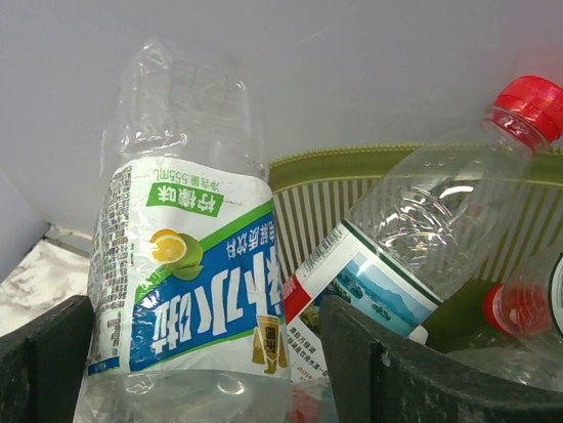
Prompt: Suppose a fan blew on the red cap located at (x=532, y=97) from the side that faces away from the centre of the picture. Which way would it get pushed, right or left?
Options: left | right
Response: left

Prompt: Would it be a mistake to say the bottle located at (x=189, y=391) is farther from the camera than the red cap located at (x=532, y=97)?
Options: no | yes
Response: yes

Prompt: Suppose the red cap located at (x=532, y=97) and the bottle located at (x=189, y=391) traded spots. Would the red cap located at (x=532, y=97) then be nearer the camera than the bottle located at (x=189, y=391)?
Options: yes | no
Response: yes

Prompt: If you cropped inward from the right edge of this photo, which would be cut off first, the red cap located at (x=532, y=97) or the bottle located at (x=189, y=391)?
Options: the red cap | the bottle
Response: the red cap

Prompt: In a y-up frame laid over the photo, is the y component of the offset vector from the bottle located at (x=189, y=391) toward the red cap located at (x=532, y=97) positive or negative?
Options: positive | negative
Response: positive

